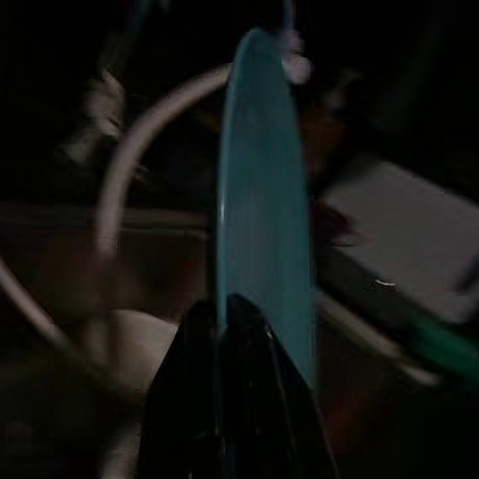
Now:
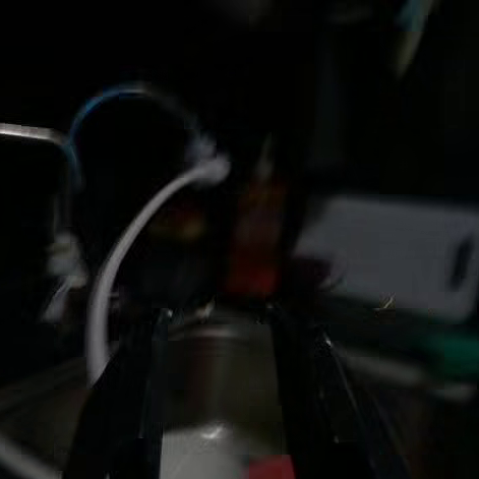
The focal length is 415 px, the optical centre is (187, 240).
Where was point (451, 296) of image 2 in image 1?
[452, 297]
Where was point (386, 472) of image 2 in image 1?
on the gripper
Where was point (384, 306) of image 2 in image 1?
[386, 282]
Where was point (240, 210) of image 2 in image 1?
hidden
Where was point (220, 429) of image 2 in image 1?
hidden
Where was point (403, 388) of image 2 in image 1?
[375, 356]
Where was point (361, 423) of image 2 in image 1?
on the gripper
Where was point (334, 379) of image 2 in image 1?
on the gripper
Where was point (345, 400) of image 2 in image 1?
on the gripper
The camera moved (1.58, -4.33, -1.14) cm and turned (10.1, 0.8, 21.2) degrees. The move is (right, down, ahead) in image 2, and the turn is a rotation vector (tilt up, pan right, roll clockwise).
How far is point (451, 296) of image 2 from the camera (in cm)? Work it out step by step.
Match in image 1: (452, 297)
Lens distortion: small
Corrected for the turn = (452, 297) rotated by (-10.1, -0.8, -21.2) degrees = (465, 270)
Shift in y = 270 - 296 = -26 px
Pixels from centre = 270 - 240 = 30 px
Depth = (focal length × move down - pixels from centre × move ahead) / shift = (415 × (-4.33) - 30 × (-1.14)) / (-26) = (-1796.95 - (-34.2)) / (-26) = -1762.75 / (-26) = 67.8 cm
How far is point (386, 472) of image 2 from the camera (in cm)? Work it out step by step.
Match in image 1: it moves with the camera, so can't triangulate
Depth by eye ≈ 6.4 cm
